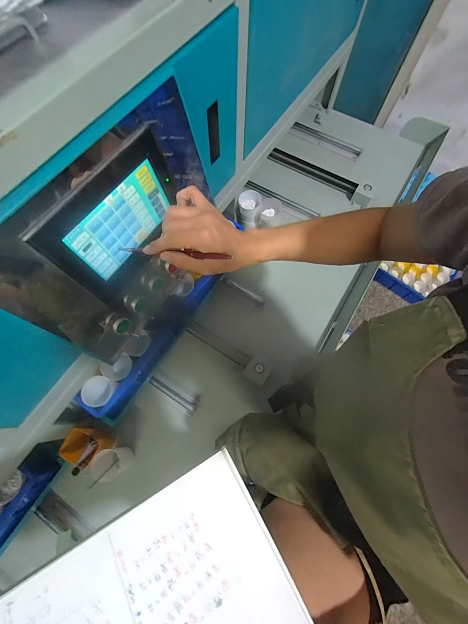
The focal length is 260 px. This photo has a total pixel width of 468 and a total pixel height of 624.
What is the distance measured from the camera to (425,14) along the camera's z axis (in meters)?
0.978

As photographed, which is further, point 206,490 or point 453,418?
point 206,490

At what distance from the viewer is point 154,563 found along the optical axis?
224 millimetres

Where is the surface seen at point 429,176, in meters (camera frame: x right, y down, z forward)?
(1.003, -0.697, 1.362)

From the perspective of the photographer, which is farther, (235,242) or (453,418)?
(235,242)

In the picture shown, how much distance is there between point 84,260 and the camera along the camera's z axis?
0.334 metres

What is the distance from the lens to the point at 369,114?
1330mm

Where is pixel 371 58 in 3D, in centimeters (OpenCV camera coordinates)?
(58.4, -107.6, 112.6)

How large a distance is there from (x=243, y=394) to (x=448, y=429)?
0.551m

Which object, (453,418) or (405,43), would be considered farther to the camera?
(405,43)

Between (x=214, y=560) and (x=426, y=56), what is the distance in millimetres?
1704

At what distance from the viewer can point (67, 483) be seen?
25.23 inches

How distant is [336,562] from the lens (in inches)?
11.41

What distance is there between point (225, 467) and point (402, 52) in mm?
1623

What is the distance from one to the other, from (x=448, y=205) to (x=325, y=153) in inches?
38.31

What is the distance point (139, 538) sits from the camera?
230 mm

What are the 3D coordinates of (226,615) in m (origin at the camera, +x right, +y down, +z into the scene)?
(-0.006, 0.248, 0.217)

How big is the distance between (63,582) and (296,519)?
0.779 ft

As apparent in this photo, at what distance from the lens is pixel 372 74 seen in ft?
3.861

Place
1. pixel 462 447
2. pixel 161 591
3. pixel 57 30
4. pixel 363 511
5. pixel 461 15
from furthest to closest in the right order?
pixel 461 15
pixel 57 30
pixel 363 511
pixel 161 591
pixel 462 447

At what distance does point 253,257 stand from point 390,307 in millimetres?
1275

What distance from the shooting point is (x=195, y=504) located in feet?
0.838

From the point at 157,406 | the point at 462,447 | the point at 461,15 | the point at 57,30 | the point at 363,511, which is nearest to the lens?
the point at 462,447
